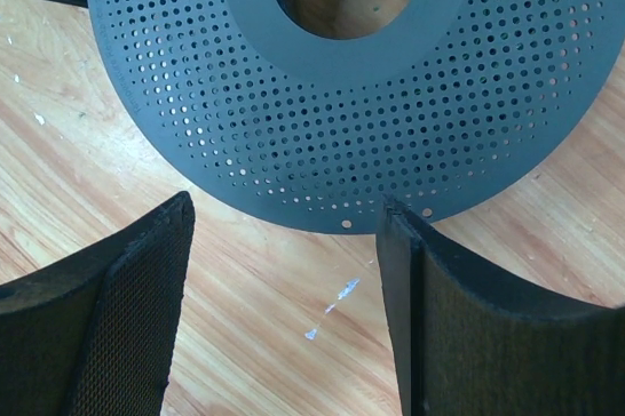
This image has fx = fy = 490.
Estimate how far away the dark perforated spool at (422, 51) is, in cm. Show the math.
True size ≈ 18.9 cm
Endpoints: (101, 51), (618, 51)
Size in pixels = 618 - 101 = 517 px
Distance from the camera = focal length * true size / size in pixels = 490 * 18.9 / 517 = 17.9 cm
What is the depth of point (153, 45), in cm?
18.9
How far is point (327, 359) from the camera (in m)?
0.26
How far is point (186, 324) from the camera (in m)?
0.27
